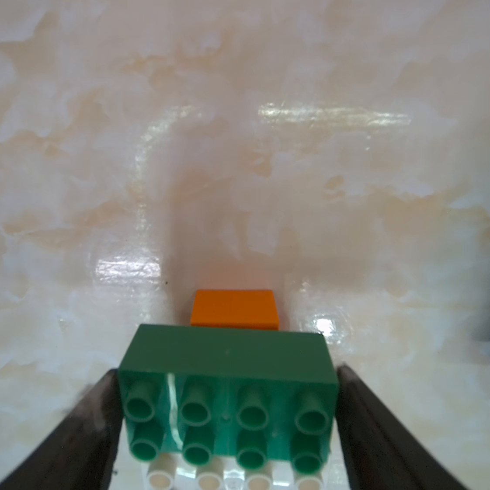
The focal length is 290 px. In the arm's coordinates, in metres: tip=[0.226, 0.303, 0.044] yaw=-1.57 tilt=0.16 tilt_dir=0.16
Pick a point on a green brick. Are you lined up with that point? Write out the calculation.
Green brick: pixel (248, 399)
Spot straight below the gripper: (225, 389)
Error right in the image ≈ 0.007 m
Error up in the image ≈ 0.010 m (measured parallel to the ground, though from here the point appears below the landing spot)
Image right, in the arm's axes = (cos(yaw), sin(yaw)) = (cos(-1.57), sin(-1.57)) = (0.001, -1.000)
Image up, in the arm's axes = (-sin(yaw), cos(yaw)) = (1.000, 0.001)
Move = error right × image right + error up × image up = 0.007 × (0.001, -1.000) + 0.010 × (1.000, 0.001) = (0.010, -0.007) m
Goal = tip + move = (0.226, 0.303) + (0.010, -0.007) = (0.236, 0.296) m
Length of the move = √(0.010² + (-0.007)²) = 0.012 m
Lined up (within 0.02 m)? 0.012 < 0.02, so yes
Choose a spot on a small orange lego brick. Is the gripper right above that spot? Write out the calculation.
Small orange lego brick: pixel (224, 308)
Spot straight below the gripper: (225, 389)
Error right in the image ≈ -0.001 m
Error up in the image ≈ 0.014 m
Image right, in the arm's axes = (cos(yaw), sin(yaw)) = (cos(-1.57), sin(-1.57)) = (0.001, -1.000)
Image up, in the arm's axes = (-sin(yaw), cos(yaw)) = (1.000, 0.001)
Move = error right × image right + error up × image up = -0.001 × (0.001, -1.000) + 0.014 × (1.000, 0.001) = (0.014, 0.001) m
Goal = tip + move = (0.226, 0.303) + (0.014, 0.001) = (0.240, 0.304) m
Length of the move = √(0.014² + 0.001²) = 0.014 m
Lined up (within 0.02 m)? 0.014 < 0.02, so yes
